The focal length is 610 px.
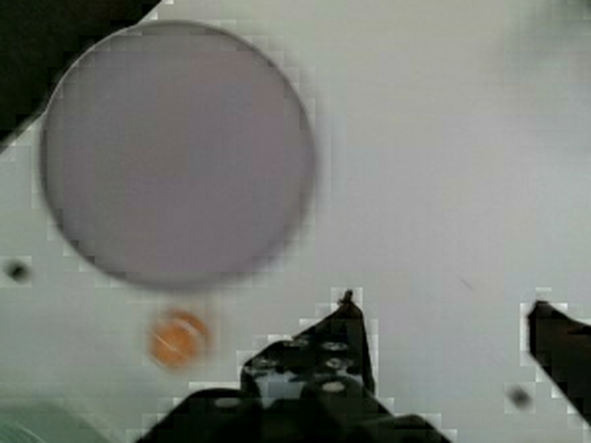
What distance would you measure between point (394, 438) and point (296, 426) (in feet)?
0.087

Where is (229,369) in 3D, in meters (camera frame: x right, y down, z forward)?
(-0.057, 0.130, 0.539)

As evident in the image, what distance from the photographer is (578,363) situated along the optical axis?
0.486 ft

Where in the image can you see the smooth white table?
(456,144)

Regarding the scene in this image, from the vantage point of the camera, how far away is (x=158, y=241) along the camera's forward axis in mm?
533

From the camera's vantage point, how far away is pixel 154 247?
0.534m

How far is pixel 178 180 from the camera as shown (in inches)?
20.81

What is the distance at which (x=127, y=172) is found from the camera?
530 millimetres

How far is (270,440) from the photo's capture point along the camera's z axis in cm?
10.3

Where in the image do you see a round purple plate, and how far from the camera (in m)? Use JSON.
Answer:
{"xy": [176, 152], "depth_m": 0.527}

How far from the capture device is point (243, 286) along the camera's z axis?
0.535 metres

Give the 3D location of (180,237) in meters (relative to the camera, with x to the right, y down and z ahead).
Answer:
(-0.099, 0.014, 0.532)

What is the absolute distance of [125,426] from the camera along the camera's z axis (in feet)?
1.787

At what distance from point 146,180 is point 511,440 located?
0.390m
